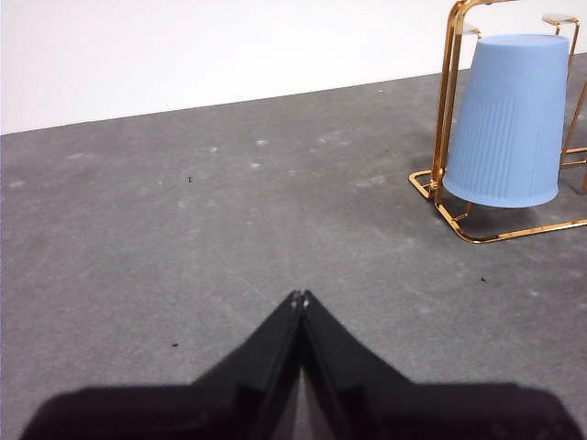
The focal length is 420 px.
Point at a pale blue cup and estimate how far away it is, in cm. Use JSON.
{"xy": [504, 151], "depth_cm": 28.7}
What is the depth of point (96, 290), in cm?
32.7
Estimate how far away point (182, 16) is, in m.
0.624
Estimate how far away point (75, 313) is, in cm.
30.7
